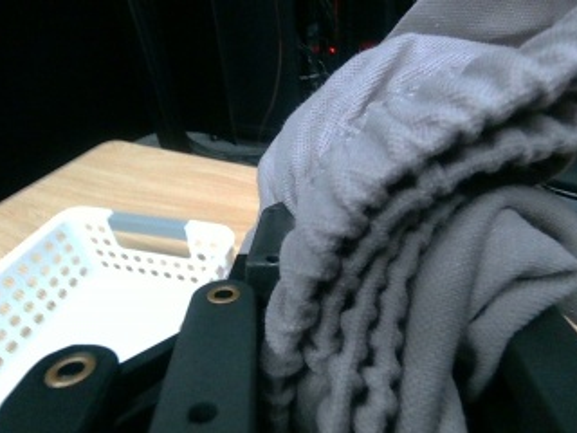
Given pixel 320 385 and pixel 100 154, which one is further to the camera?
pixel 100 154

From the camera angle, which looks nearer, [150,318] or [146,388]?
[146,388]

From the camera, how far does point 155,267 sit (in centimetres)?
37.0

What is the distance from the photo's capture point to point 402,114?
0.059 metres

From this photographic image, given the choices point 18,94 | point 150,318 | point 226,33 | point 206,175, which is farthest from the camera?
point 226,33

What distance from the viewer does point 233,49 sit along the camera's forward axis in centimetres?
126.4

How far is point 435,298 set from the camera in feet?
0.196

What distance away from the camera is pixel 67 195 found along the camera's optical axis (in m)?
0.530

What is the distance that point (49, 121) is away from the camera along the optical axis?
44.96 inches

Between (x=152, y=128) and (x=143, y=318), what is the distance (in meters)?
1.284

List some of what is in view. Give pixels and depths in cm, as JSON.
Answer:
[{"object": "cloth", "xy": [431, 206], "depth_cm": 6.2}]

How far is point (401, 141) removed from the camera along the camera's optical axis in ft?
0.184

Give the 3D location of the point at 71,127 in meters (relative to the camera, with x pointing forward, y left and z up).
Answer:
(1.208, 0.652, 0.269)

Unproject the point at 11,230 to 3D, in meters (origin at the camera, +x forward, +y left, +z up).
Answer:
(0.480, 0.329, -0.016)

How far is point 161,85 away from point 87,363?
1487 mm

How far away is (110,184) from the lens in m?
0.542

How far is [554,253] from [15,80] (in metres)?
1.283

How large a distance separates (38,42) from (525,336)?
1331mm
